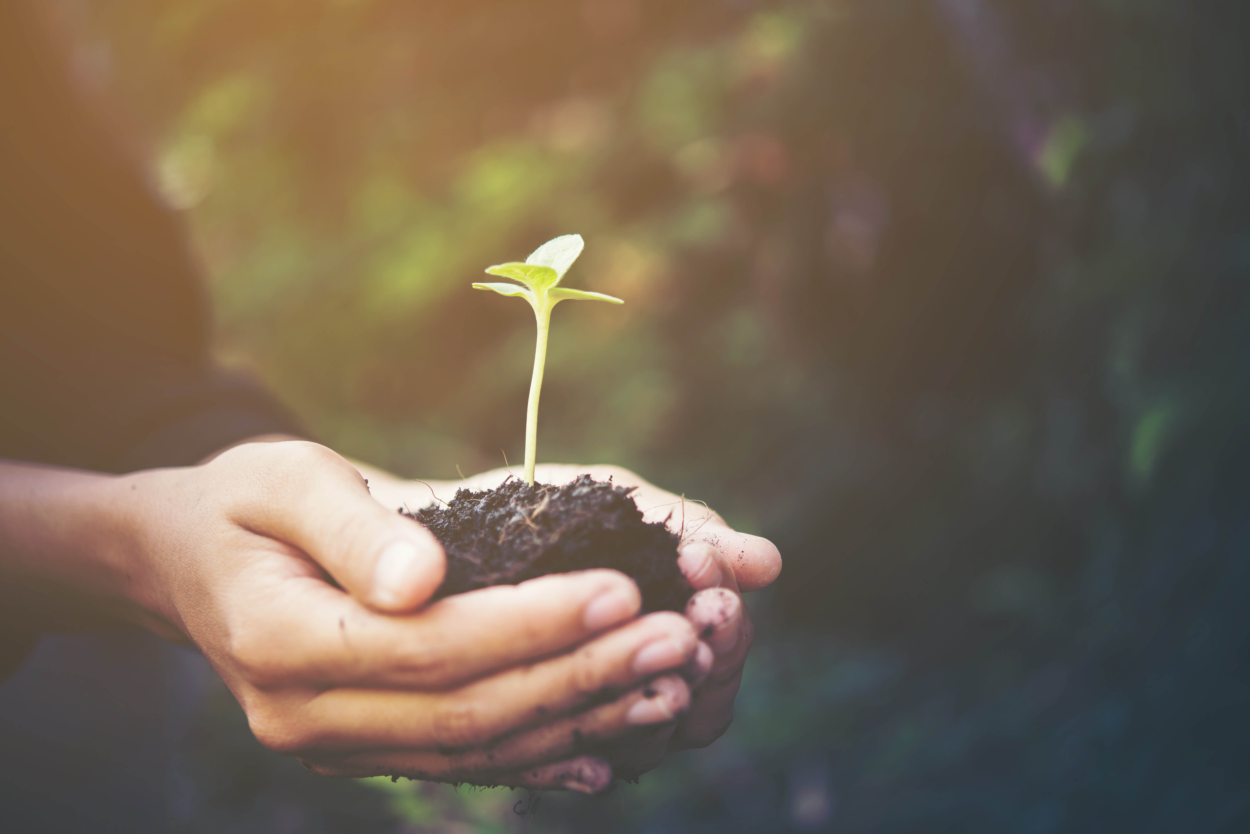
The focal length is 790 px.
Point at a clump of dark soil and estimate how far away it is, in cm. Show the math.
Pixel: (554, 538)
Endpoints: (401, 510), (676, 553)
Apparent span = √((676 - 401)² + (553 - 510)²) = 278 px
Real span ≈ 7.8 cm
Distance = focal length · real span / apparent span = 790 · 7.8 / 278 = 22.2 cm
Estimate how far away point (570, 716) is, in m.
0.206
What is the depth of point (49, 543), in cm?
32.0
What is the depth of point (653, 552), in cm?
22.4
